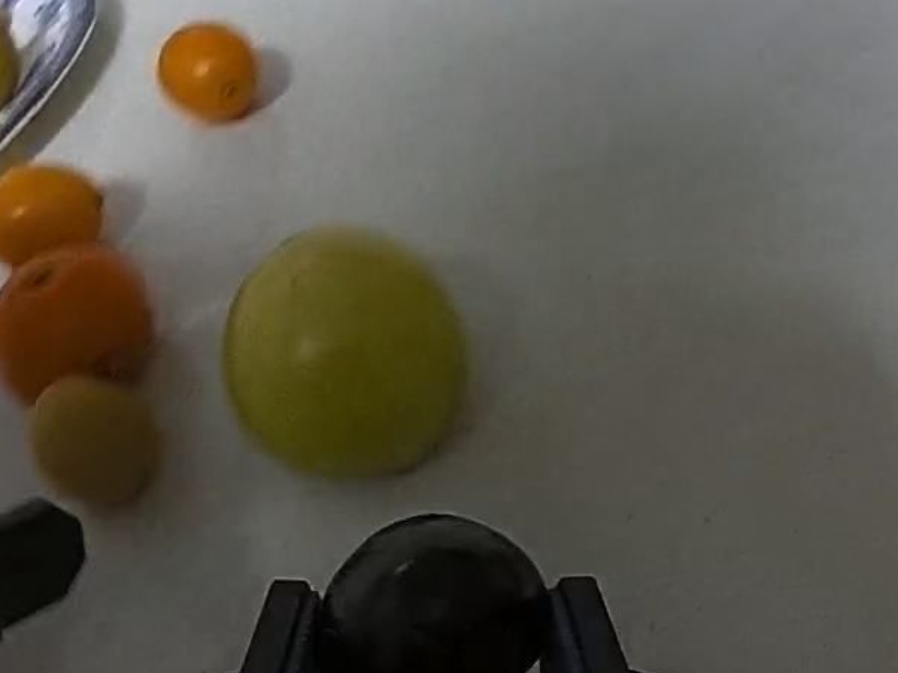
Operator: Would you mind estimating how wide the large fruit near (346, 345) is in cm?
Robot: It measures about 4.6 cm.
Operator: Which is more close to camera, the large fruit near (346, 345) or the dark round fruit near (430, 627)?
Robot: The nearer one is the dark round fruit.
